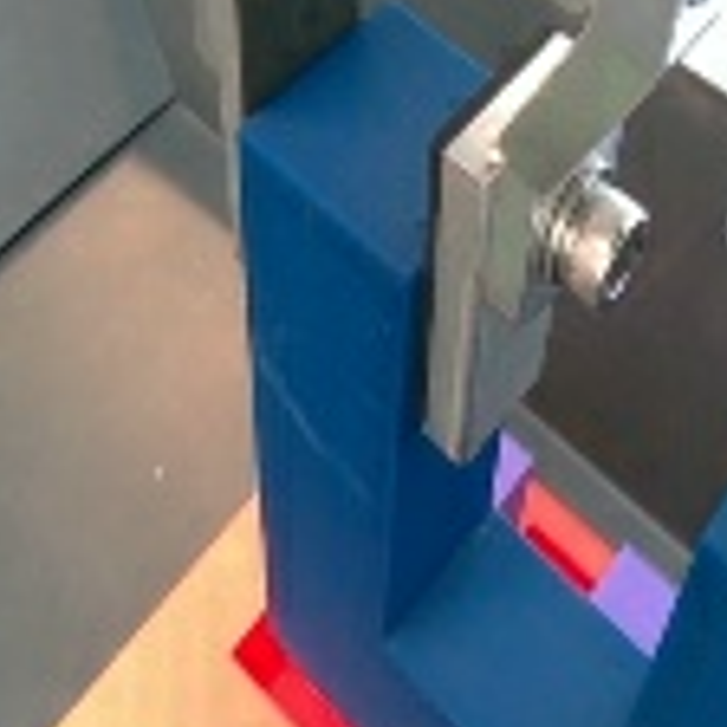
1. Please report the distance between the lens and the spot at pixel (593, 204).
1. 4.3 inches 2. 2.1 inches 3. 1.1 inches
1.
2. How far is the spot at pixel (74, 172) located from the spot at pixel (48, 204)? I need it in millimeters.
21 millimeters.
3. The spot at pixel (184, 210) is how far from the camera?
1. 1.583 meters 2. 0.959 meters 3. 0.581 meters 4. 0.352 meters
3.
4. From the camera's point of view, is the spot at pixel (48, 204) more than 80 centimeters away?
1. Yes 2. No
2.
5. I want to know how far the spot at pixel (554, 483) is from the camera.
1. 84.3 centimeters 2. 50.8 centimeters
2.
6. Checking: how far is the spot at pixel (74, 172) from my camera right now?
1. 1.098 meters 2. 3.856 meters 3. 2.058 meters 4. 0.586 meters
4.
